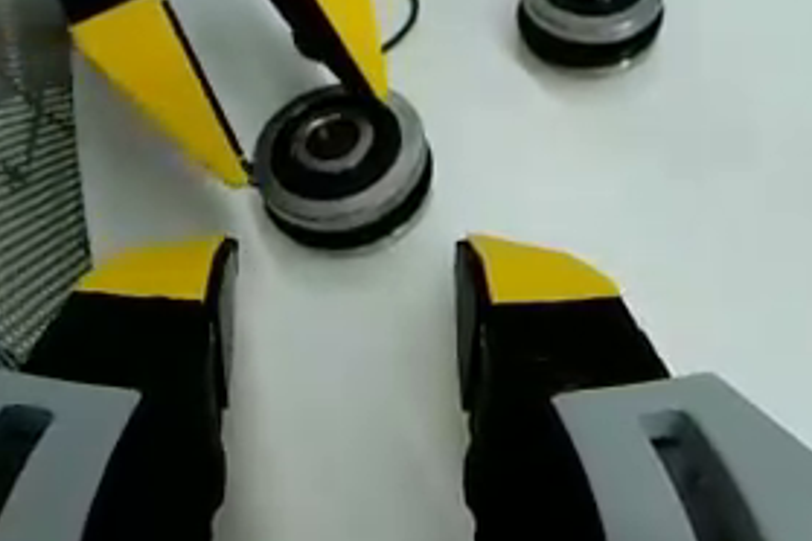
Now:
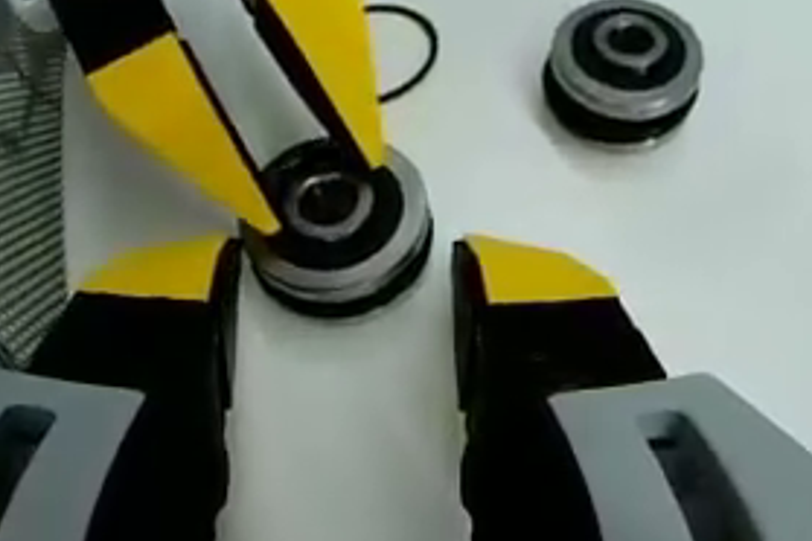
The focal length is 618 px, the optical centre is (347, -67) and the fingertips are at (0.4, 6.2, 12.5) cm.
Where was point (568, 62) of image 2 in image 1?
out of view
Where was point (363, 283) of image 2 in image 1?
[365, 211]
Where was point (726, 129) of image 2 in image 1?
[690, 60]
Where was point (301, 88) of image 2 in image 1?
[303, 36]
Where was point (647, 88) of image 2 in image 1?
[612, 13]
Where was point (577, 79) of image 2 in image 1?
[547, 12]
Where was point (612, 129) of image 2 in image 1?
[582, 54]
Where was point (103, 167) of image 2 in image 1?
[101, 153]
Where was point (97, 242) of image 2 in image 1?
[99, 239]
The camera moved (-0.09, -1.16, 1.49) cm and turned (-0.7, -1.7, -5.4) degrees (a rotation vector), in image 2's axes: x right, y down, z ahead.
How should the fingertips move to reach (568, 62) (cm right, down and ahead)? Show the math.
Same point in image 1: out of view, so can't triangulate
Depth by eye ~ 14.8 cm
Right of the camera ~ 5.6 cm
Down from the camera ~ 3.3 cm
From the fingertips = (right, down, depth) - fingertips = (5.6, 3.3, 14.8) - (0.4, 6.2, 12.5) = (5.2, -2.9, 2.3) cm
If I closed now, would that point be between the fingertips? no
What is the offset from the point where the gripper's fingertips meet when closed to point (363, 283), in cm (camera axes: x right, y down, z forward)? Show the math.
Same point in image 1: (365, 211)
Lens distortion: too large to triangulate
Depth by eye ~ 10.8 cm
Right of the camera ~ 0.3 cm
Down from the camera ~ 6.9 cm
From the fingertips = (right, down, depth) - fingertips = (0.3, 6.9, 10.8) - (0.4, 6.2, 12.5) = (-0.1, 0.7, -1.7) cm
If I closed now, would that point be between the fingertips? yes
